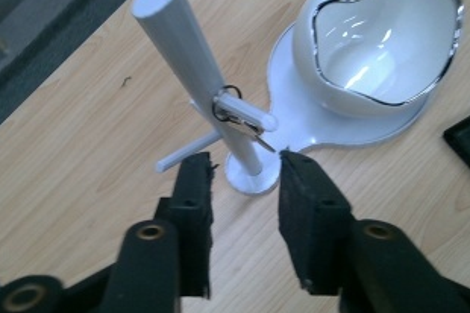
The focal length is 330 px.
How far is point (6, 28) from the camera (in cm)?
127.1
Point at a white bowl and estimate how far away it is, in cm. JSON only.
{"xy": [376, 40], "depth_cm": 34.1}
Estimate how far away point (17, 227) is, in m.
0.398
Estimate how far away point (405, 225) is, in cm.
30.8
